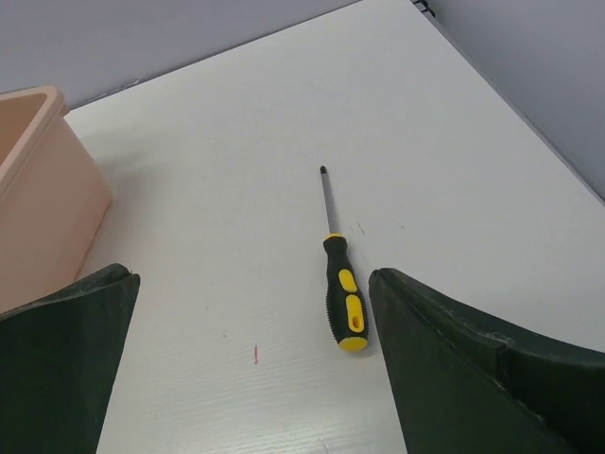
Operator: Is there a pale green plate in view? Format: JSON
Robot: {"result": false}
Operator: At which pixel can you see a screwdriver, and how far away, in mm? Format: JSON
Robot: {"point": [337, 259], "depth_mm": 337}
